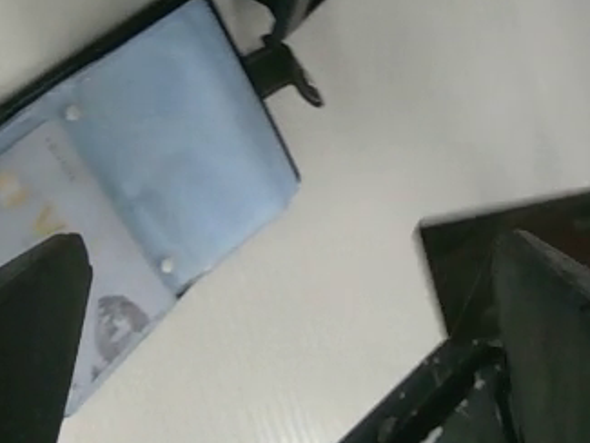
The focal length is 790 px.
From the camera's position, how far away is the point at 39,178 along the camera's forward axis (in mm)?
268

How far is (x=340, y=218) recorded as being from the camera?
385mm

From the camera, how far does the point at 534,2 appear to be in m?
0.491

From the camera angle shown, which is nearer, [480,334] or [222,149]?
[480,334]

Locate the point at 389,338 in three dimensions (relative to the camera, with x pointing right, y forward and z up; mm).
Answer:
(49, 416, -60)

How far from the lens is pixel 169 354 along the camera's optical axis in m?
0.322

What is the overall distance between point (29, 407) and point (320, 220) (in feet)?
0.869

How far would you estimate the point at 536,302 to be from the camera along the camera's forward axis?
4.81 inches

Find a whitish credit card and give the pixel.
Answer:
[35, 226]

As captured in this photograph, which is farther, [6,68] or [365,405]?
[365,405]

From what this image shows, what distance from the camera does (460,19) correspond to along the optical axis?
1.443 ft

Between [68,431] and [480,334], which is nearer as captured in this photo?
[480,334]

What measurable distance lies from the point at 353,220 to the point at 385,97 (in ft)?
0.219

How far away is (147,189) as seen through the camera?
0.983 feet

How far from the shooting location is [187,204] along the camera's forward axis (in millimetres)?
311

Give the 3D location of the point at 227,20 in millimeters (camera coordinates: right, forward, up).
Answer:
(-29, 328, 86)

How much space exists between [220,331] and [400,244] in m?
0.121

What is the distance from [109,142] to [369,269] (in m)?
0.164
